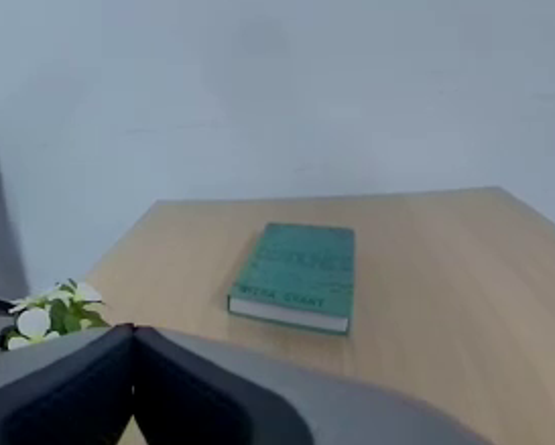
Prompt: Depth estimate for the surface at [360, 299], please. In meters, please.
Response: 0.495 m.

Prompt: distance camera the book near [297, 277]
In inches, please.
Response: I'd say 19.3 in.

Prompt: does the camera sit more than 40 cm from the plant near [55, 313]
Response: No

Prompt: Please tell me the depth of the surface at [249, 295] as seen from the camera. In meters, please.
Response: Looks like 0.450 m.

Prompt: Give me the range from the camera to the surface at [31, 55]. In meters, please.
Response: Around 0.715 m.

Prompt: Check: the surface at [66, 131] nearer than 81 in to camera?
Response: Yes

